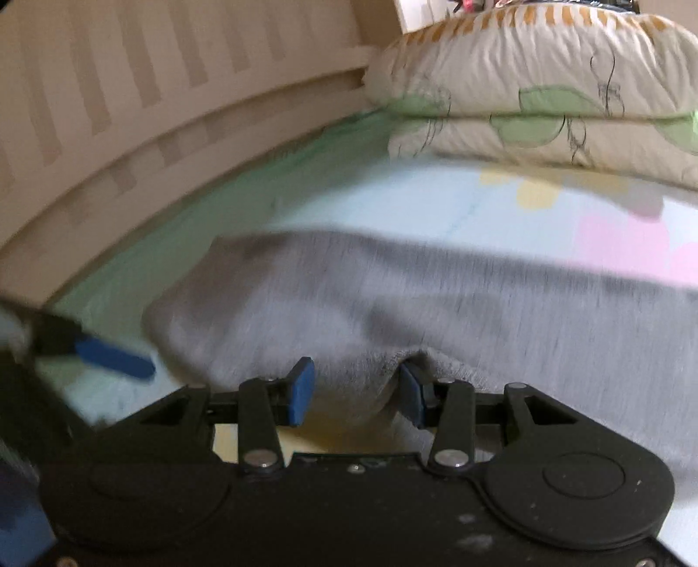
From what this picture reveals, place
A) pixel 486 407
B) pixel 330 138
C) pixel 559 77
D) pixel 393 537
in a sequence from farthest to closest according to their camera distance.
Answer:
pixel 330 138 > pixel 559 77 > pixel 486 407 > pixel 393 537

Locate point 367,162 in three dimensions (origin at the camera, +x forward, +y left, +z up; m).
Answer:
(0.536, -0.017, 0.223)

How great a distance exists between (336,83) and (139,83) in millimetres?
499

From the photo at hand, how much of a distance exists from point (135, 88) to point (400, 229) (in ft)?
1.93

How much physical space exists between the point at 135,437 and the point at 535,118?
0.54 m

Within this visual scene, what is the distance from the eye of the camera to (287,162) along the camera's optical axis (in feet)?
2.11

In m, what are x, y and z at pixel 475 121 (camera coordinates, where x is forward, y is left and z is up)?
(0.450, -0.188, 0.273)

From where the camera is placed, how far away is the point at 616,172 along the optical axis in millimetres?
325

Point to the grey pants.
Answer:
(436, 314)

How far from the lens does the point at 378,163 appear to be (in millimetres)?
520

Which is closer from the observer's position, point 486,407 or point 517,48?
point 486,407

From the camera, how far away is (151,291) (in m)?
0.36

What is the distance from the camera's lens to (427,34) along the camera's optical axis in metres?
0.46

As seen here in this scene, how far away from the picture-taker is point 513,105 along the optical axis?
0.40 meters

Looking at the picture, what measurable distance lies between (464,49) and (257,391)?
0.56 meters

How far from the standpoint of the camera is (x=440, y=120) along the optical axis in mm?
494

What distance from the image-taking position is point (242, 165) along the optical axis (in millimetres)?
602

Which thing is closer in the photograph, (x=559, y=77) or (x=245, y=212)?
(x=559, y=77)
